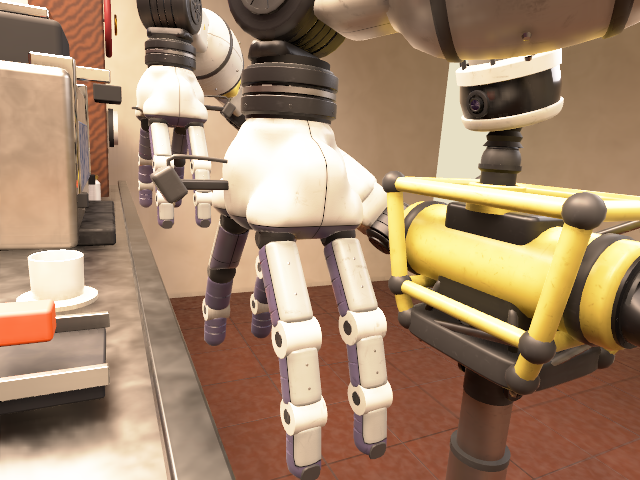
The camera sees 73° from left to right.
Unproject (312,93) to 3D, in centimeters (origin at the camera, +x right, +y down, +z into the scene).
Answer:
(-0.6, -11.7, 34.3)

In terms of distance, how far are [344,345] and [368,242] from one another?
5.687 ft

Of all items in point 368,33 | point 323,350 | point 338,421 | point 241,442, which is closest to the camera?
point 368,33

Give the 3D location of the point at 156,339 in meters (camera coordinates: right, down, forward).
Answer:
(-0.226, 0.138, 0.598)

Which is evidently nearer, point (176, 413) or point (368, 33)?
point (368, 33)

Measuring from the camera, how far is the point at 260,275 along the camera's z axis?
499 mm

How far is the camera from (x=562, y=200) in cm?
62.7

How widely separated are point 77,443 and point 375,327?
32.8 centimetres

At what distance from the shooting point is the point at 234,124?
45.66 inches

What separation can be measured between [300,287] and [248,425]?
2118mm

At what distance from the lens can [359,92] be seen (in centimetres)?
428.8

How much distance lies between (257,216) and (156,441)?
278 mm

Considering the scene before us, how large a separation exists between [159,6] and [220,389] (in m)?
2.22

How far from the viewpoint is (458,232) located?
876mm

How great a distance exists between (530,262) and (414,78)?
4220mm

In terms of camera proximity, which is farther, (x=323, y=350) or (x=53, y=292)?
(x=323, y=350)

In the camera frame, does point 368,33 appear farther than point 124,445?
No

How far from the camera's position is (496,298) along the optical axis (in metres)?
0.81

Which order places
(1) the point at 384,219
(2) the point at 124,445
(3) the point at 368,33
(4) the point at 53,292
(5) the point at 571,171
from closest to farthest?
(3) the point at 368,33 → (2) the point at 124,445 → (4) the point at 53,292 → (1) the point at 384,219 → (5) the point at 571,171

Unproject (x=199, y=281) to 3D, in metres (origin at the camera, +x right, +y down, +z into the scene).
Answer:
(-1.115, 0.384, 3.994)

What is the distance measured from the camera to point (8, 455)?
407 mm

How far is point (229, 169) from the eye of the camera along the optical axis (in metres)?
0.36

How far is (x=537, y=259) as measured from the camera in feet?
2.37
